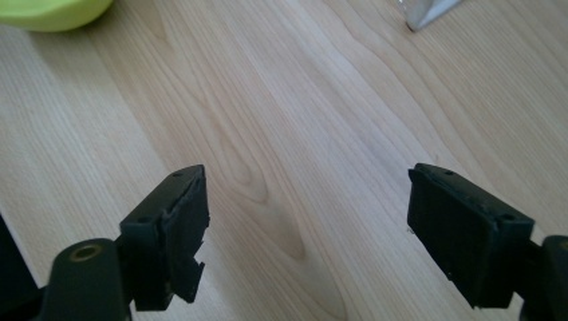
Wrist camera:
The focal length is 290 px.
Give me the depth of the spot at (169, 35). [millimetres] The camera sees the spot at (169, 35) at a depth of 180 mm.
Please tell me the depth of the spot at (373, 258) as seen from the camera. [millimetres] The photo places the spot at (373, 258) at a depth of 162 mm.
what depth is the spot at (354, 229) at
[millimetres] The distance from the camera to the spot at (354, 229) is 164 mm.
